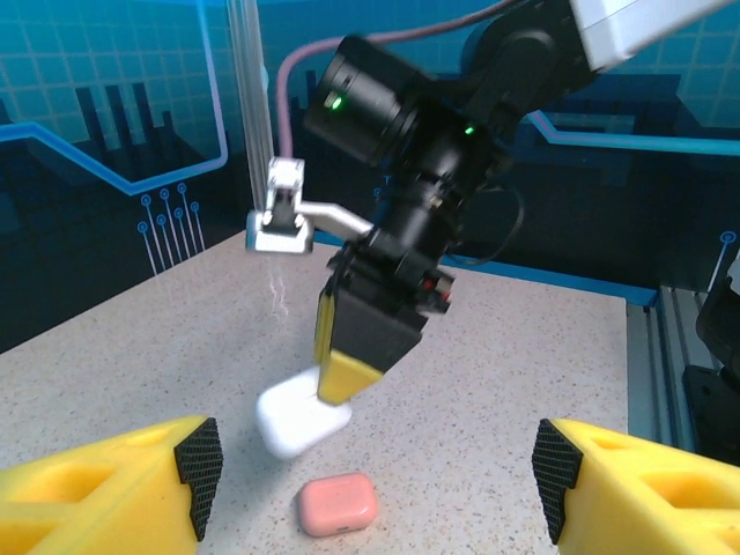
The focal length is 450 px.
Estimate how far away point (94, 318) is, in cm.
63.2
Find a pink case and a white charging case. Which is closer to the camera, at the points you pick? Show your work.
Pink case: pixel (340, 503), depth ≈ 34.2 cm
White charging case: pixel (294, 421), depth ≈ 27.6 cm
Depths: 27.6 < 34.2
Answer: white charging case
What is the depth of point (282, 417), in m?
0.274
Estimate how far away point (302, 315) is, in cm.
62.8
